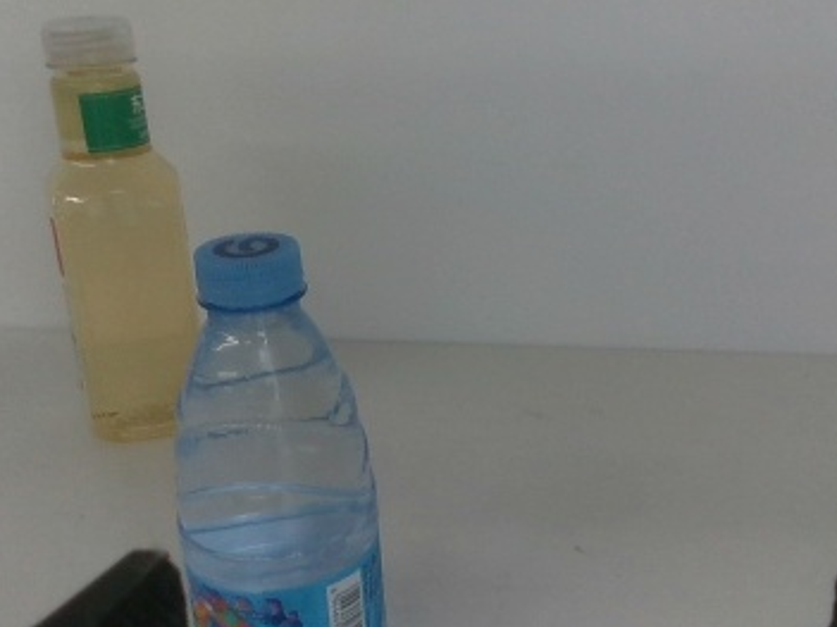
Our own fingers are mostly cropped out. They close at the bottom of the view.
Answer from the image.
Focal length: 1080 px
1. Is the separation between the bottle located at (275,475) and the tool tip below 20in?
yes
